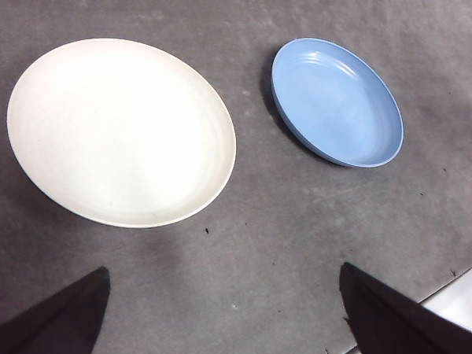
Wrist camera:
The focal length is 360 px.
To centre the white plate near 122,130, which direction would be productive to pan, left or right?
=> Left
Tapping the blue plate near 337,101 on its right edge sends it which way, toward the centre or away from the centre of the image?
=> Toward the centre
Should a rope on the blue plate near 337,101 be pulled rightwards to centre it in the frame?
=> No
